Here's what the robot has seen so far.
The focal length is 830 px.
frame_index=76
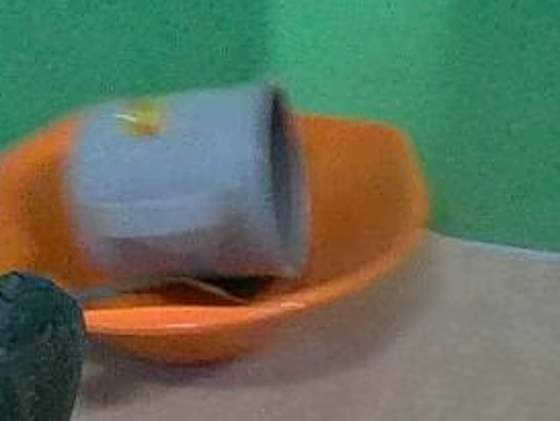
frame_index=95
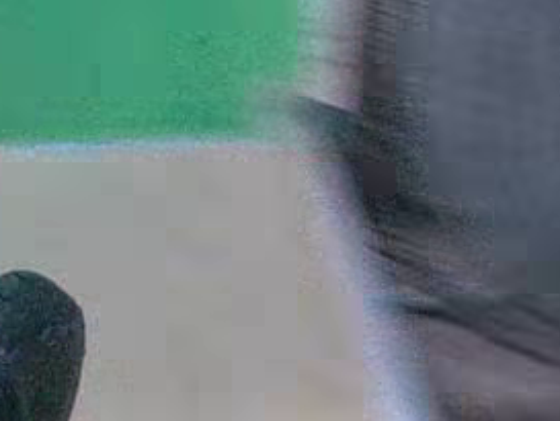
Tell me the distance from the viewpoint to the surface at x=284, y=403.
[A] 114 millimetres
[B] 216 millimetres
B
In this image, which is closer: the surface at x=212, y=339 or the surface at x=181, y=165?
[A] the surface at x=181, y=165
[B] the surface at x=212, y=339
B
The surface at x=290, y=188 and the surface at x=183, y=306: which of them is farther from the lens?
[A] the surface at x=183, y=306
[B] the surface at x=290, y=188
B
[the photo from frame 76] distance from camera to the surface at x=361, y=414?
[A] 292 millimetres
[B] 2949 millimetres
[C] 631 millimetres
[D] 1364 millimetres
A
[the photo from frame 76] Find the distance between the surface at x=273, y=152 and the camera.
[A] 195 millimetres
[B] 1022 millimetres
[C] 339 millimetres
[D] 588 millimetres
C
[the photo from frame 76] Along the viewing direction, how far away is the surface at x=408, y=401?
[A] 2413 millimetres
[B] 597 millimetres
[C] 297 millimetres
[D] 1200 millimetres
C
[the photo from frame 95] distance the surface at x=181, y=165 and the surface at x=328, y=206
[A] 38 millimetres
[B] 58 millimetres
B
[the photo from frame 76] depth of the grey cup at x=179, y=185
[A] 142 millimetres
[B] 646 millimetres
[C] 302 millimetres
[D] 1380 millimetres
C
